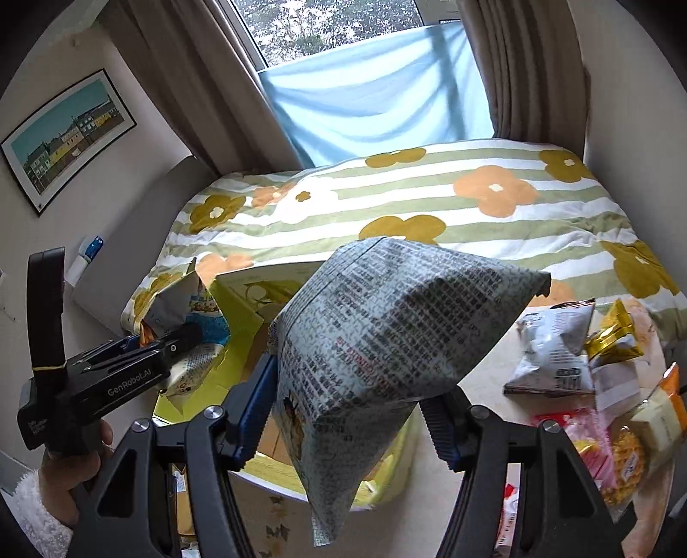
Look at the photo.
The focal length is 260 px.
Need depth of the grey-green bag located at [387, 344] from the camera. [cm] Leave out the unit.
7.2
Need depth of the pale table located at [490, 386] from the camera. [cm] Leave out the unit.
25.3
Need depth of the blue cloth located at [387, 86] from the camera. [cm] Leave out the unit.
93.8
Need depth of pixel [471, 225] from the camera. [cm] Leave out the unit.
63.0
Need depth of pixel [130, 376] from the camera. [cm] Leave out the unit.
11.3
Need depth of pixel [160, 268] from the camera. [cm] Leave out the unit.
90.6
